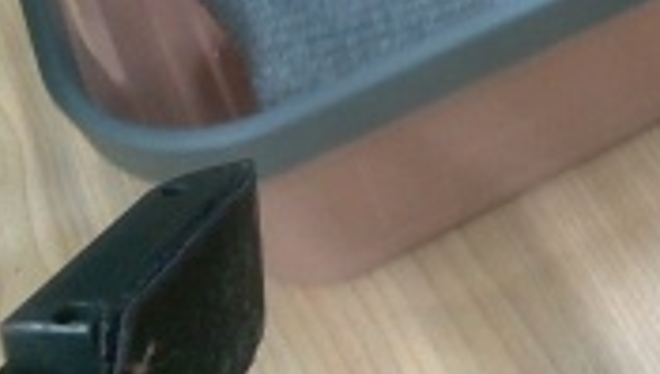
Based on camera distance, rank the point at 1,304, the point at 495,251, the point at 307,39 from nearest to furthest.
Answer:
the point at 307,39 < the point at 495,251 < the point at 1,304

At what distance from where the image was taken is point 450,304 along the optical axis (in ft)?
0.72

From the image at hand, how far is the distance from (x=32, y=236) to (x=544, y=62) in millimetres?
168

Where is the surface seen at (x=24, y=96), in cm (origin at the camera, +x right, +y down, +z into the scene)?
(-10.0, -3.1, 29.6)

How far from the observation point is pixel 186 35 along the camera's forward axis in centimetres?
27.8

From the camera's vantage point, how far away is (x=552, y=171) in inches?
8.87

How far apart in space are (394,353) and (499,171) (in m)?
0.06

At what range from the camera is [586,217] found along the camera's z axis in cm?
22.2

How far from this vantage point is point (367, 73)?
0.499 ft

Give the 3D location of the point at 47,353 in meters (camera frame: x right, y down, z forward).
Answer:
(-0.021, 0.013, 0.067)

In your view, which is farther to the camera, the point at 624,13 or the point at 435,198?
the point at 435,198

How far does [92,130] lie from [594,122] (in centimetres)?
12.3

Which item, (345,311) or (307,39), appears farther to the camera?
(345,311)

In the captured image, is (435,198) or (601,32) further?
(435,198)

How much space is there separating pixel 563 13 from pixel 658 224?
0.09 meters

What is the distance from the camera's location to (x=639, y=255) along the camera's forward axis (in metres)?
0.21

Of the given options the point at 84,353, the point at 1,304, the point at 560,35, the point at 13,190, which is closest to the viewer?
the point at 84,353

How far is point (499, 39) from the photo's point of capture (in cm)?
15.4

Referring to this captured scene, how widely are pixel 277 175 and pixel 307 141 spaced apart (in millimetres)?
10

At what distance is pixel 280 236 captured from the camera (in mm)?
200

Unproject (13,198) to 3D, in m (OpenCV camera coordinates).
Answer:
(-0.096, 0.003, 0.275)

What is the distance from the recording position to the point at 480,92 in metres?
0.17

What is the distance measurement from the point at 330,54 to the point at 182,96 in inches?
3.30
